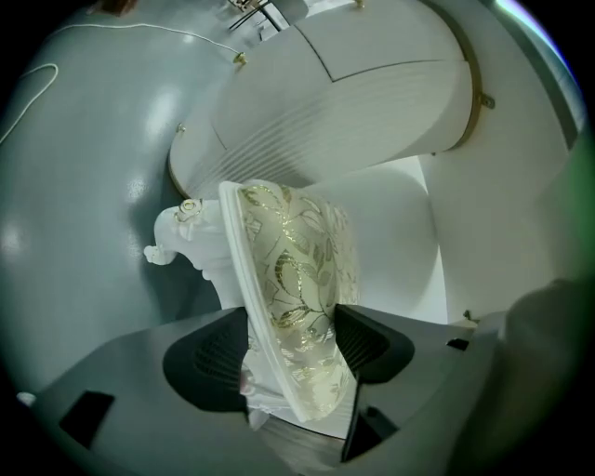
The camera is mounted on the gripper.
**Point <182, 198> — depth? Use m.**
0.365 m

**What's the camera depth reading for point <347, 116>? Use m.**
0.166 m

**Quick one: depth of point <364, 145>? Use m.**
0.216 m

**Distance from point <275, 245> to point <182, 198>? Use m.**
0.472 m

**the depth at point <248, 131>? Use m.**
0.204 m

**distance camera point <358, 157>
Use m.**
0.256 m

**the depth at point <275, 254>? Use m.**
0.078 m

